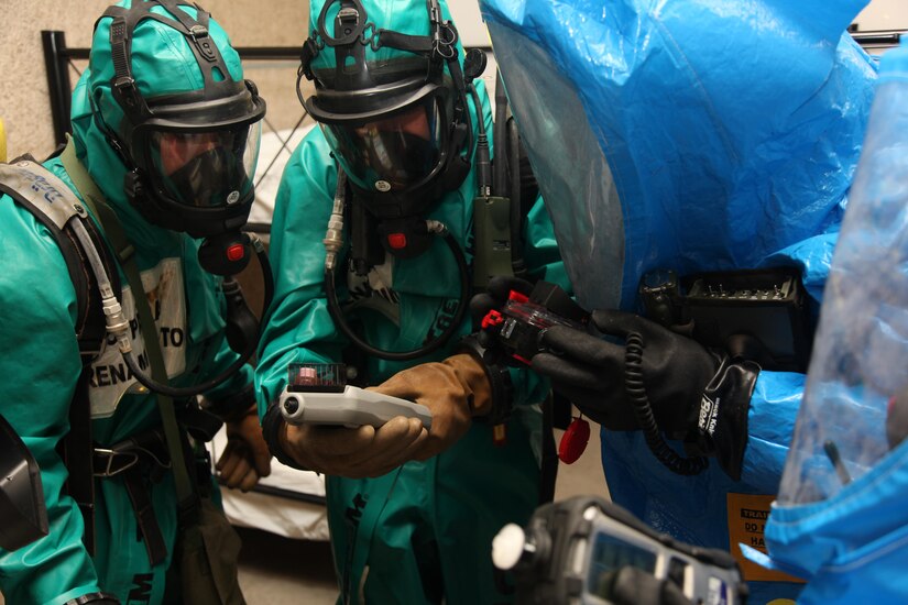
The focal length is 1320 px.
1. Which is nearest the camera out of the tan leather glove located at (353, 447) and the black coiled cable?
black coiled cable
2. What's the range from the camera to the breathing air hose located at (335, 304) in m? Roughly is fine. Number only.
1.9
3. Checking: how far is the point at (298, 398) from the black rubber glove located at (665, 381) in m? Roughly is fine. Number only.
0.5
